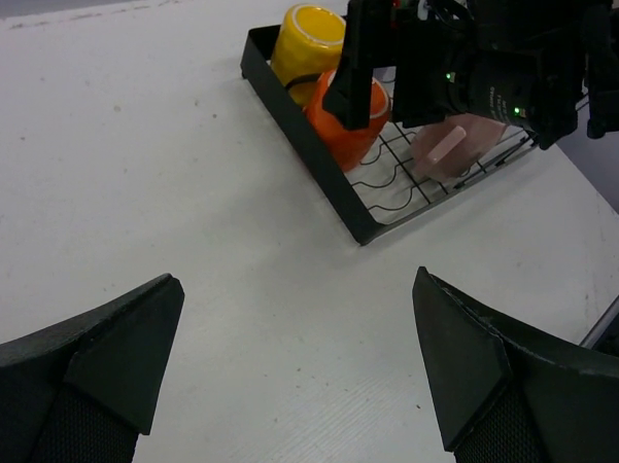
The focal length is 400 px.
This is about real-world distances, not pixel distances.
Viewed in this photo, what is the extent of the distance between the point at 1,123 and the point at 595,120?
0.512 meters

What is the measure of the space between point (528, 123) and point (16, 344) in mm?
282

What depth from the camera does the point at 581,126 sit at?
70.1 centimetres

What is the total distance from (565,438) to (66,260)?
0.404 metres

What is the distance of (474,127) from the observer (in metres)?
0.448

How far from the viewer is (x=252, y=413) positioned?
36.3 centimetres

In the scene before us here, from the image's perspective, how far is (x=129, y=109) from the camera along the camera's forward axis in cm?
45.8

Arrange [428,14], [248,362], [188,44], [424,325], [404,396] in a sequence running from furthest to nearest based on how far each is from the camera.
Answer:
[188,44] > [404,396] > [248,362] > [428,14] > [424,325]

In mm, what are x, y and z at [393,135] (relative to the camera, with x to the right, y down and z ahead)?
(118, -134, 559)

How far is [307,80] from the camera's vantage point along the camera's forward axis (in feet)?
1.475

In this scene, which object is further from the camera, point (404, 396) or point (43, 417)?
point (404, 396)

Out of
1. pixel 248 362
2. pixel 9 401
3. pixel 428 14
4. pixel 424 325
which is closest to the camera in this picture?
pixel 9 401

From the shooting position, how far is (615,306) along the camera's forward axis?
1.862 feet

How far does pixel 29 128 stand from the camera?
412mm

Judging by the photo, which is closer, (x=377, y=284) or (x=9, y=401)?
(x=9, y=401)

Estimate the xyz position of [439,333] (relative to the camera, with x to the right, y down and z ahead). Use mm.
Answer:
(39, 31, 119)

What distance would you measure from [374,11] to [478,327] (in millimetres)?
277

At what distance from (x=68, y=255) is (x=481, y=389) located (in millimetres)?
384

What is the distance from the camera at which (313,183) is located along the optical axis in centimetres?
49.4

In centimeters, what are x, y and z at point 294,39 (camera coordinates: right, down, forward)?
(-1.7, -21.2, 44.2)

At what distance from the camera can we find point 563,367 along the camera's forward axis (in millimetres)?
65

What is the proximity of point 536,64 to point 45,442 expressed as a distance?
0.933ft
